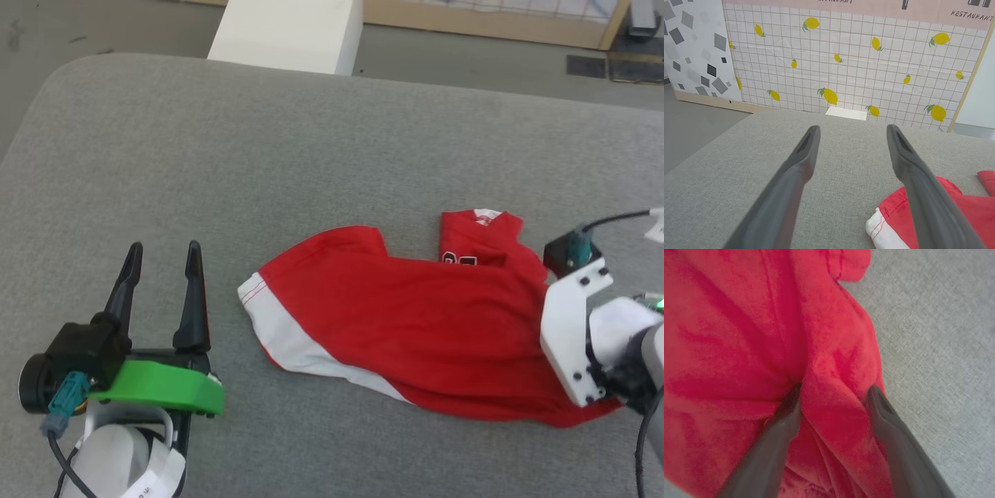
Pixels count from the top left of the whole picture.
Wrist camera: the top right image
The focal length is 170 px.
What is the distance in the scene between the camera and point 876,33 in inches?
28.47

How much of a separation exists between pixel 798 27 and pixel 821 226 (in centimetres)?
84.5

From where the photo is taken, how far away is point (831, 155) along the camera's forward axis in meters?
0.306

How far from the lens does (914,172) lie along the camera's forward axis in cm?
7.1

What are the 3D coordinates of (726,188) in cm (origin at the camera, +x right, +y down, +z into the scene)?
(-14.4, 9.0, 25.0)

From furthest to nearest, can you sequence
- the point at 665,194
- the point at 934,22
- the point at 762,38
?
the point at 762,38 > the point at 934,22 > the point at 665,194

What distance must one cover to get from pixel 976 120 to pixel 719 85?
1.631m

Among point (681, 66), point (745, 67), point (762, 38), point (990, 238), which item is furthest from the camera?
point (681, 66)

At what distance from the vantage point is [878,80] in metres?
0.825

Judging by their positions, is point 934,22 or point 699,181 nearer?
point 699,181

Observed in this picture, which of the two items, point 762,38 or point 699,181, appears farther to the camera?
point 762,38

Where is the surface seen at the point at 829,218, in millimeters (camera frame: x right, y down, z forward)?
(0, 114, 209)

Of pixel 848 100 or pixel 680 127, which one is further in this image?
pixel 680 127

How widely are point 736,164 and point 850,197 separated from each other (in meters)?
0.193

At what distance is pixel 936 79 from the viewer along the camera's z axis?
29.60 inches

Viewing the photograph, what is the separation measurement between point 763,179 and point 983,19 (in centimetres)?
94.7

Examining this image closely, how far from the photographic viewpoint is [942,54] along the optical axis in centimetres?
69.5

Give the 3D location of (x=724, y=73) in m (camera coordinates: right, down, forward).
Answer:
(-0.625, -0.307, 1.039)

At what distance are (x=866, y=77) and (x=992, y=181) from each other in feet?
2.272

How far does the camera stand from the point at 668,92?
142.5 cm

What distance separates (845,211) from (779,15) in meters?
0.890

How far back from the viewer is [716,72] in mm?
1057

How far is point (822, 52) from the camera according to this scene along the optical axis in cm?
82.7
